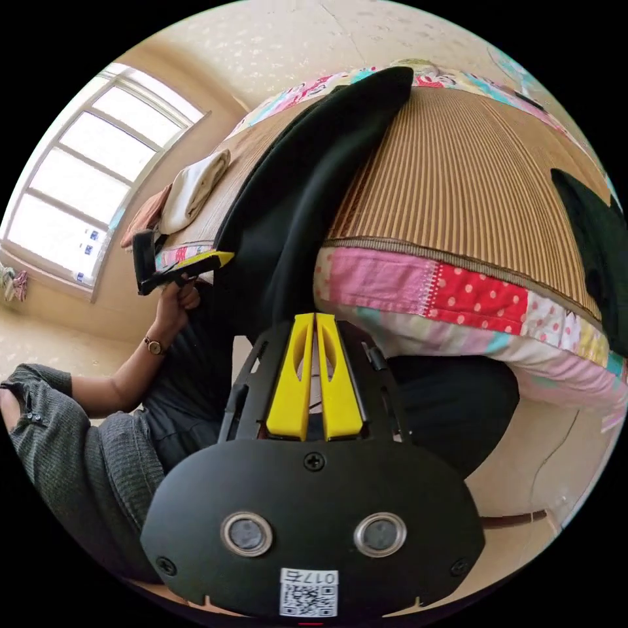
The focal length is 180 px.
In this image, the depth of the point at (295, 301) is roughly 23cm.
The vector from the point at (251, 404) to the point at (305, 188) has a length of 27cm.
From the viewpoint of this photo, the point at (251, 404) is 6cm away.
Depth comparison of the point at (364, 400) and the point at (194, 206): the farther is the point at (194, 206).
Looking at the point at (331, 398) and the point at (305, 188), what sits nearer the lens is the point at (331, 398).
